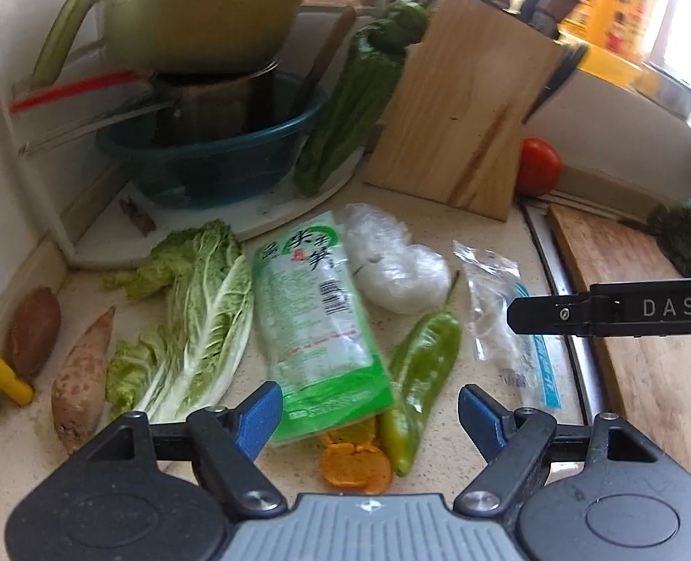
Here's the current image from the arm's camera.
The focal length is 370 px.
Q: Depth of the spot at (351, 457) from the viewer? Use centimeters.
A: 17.6 cm.
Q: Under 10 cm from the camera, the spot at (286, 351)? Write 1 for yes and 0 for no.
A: 0
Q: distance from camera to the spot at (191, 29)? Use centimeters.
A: 20.5 cm.
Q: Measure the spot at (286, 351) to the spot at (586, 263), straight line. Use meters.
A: 0.272 m.
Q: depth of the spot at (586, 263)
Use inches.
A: 11.5 in.
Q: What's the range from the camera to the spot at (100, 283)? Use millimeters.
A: 267 mm.
